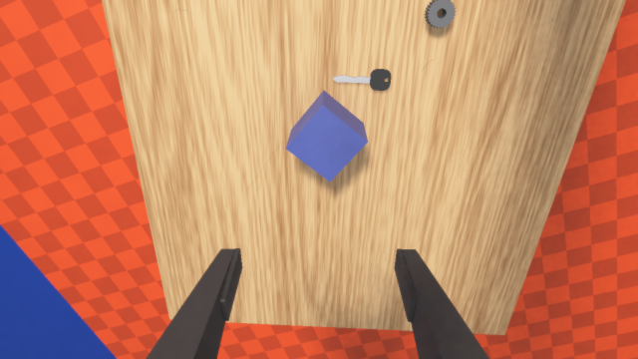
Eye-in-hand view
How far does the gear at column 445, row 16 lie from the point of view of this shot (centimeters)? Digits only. 30.0
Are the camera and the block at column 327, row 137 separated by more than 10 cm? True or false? true
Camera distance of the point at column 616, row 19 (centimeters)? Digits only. 30.8
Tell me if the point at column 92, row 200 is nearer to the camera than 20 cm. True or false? false
